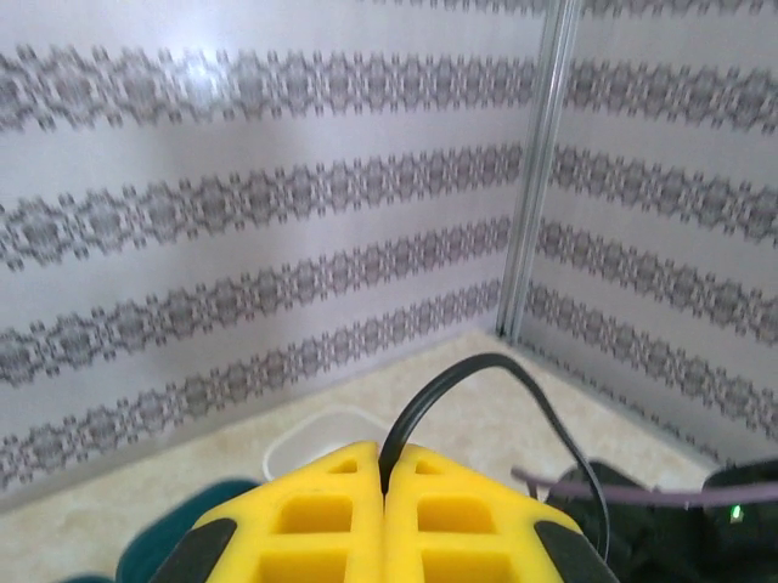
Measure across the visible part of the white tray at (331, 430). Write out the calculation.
Real size ≈ 15.2 cm
Opposite edges: (265, 454), (377, 420)
Size in the image = √((377 − 265)² + (454 − 420)²) = 117 px
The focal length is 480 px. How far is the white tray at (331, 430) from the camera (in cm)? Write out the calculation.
Depth = focal length × real size ÷ size in the image = 480 × 15.2 ÷ 117 = 62.4 cm
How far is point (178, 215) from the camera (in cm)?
56.0
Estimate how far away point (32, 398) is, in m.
0.544
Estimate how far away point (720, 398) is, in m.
0.719
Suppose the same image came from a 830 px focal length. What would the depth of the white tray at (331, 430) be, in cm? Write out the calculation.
Depth = focal length × real size ÷ size in the image = 830 × 15.2 ÷ 117 = 107.8 cm
